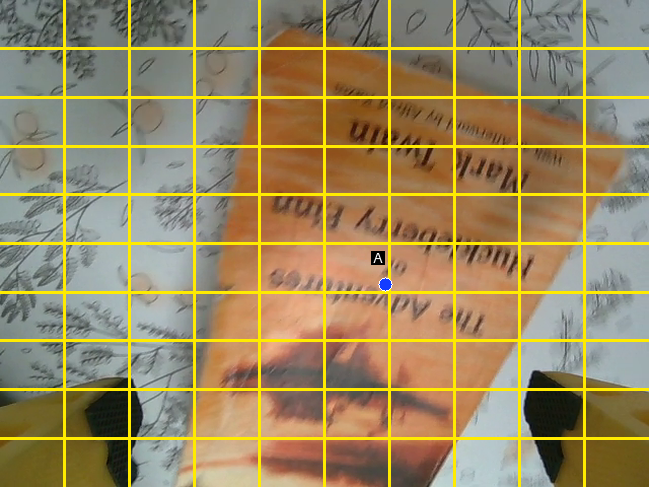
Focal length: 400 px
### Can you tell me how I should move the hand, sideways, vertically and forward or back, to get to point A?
Right: 0.7 inches; up: 0.3 inches; forward: 1.5 inches

